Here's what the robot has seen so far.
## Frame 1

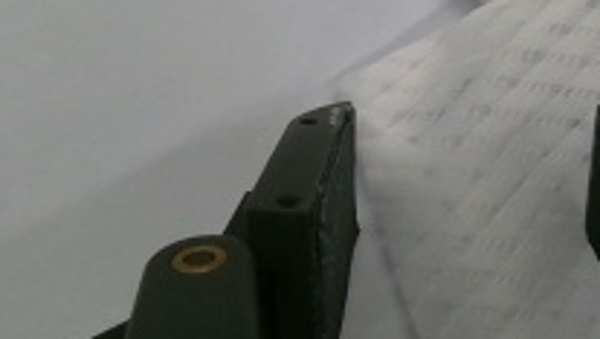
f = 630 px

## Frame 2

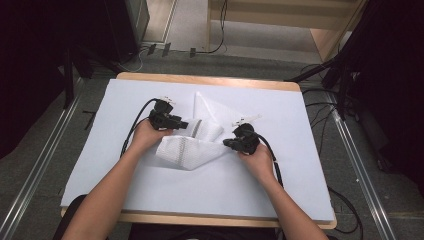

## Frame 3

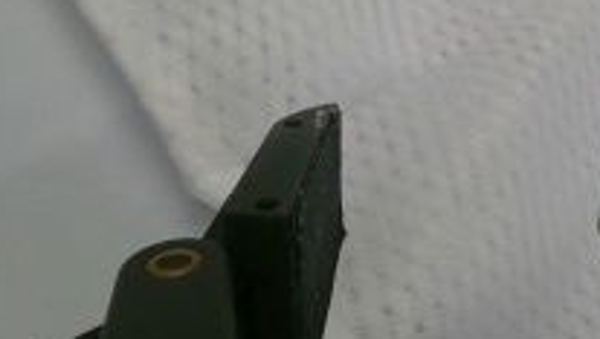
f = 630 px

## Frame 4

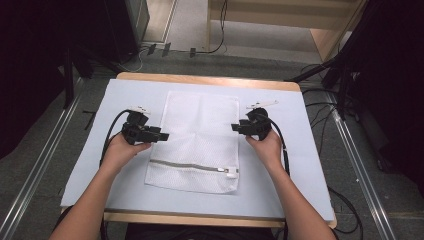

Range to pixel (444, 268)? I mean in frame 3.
roughly 0.149m
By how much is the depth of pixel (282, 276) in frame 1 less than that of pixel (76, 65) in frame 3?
0.081m
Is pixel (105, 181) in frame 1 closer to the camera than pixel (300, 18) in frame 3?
yes
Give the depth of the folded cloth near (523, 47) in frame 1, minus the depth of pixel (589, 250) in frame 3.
-0.030m
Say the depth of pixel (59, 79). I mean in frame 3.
roughly 0.154m
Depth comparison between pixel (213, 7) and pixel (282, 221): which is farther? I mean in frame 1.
pixel (213, 7)
